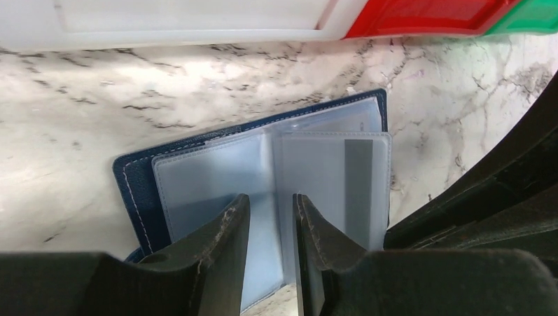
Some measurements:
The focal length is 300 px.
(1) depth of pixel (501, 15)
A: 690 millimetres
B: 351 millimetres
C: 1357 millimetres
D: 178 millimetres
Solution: D
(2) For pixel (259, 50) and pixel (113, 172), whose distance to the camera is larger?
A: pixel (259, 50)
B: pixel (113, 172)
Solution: A
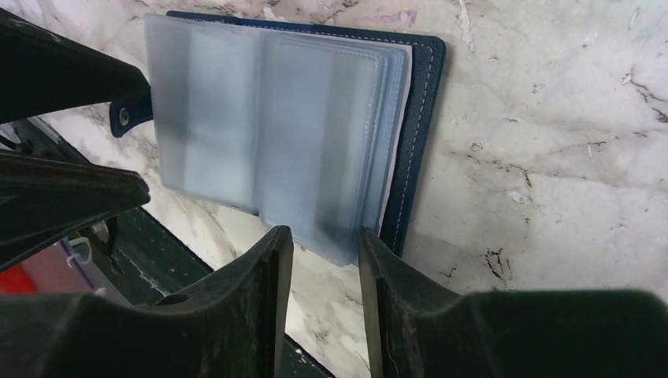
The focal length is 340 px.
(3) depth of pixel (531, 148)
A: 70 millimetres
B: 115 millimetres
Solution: B
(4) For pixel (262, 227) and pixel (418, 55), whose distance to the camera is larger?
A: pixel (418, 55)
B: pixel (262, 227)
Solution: B
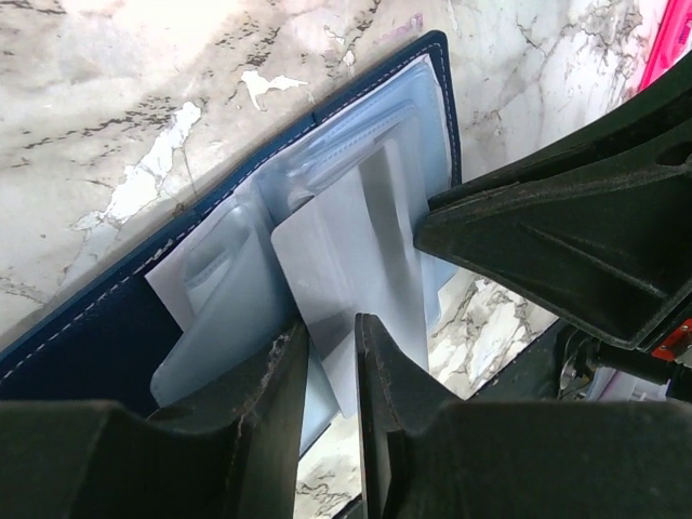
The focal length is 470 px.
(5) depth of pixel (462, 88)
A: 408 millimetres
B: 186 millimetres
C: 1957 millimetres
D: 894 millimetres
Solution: B
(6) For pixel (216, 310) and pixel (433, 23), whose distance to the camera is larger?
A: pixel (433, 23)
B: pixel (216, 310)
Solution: A
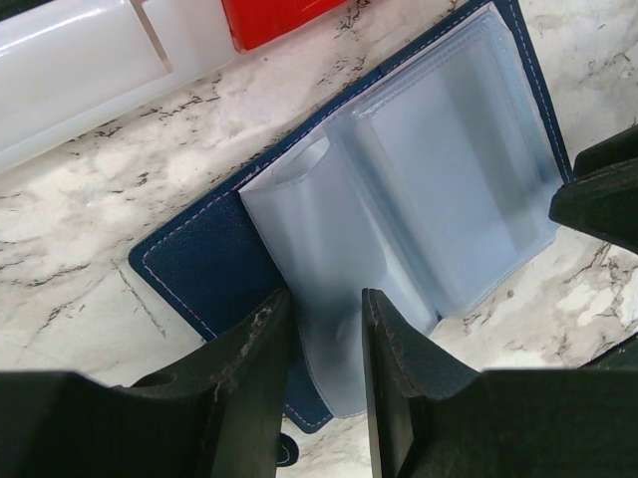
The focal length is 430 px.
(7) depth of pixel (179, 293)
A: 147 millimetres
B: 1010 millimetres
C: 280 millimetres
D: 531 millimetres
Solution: A
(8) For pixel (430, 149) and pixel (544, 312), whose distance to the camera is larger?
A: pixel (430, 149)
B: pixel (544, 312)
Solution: B
